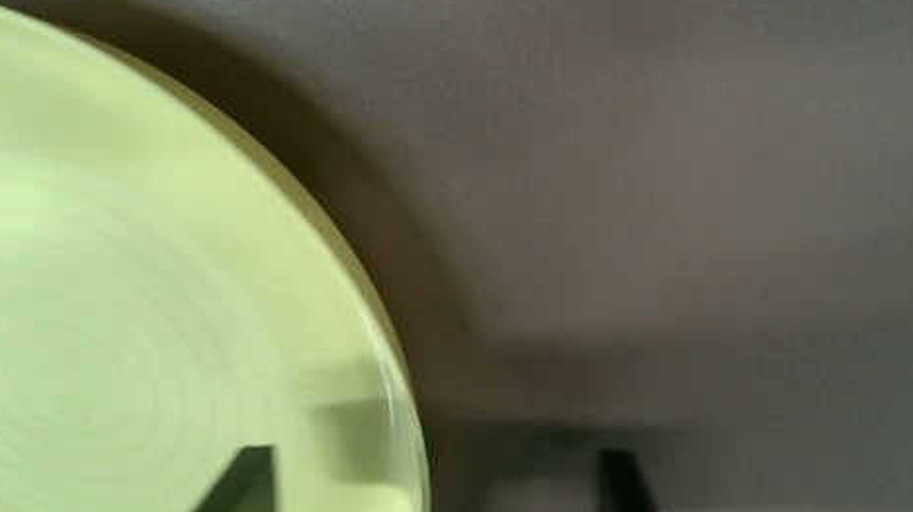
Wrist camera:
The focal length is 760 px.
- Relative to the gripper's current aim, how far over and up or down is the yellow plate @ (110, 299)?
- left by 6.7 cm, then up by 4.2 cm
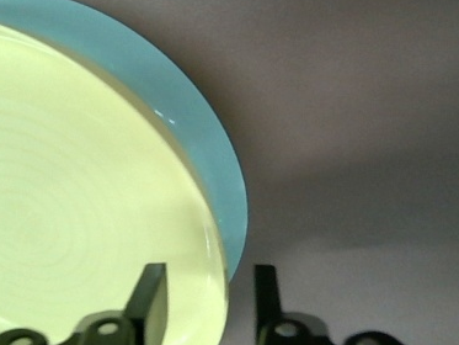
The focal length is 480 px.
- Relative to the gripper's current aim, how far over and up or down is the yellow plate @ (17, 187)?
- left by 8.1 cm, then up by 2.9 cm
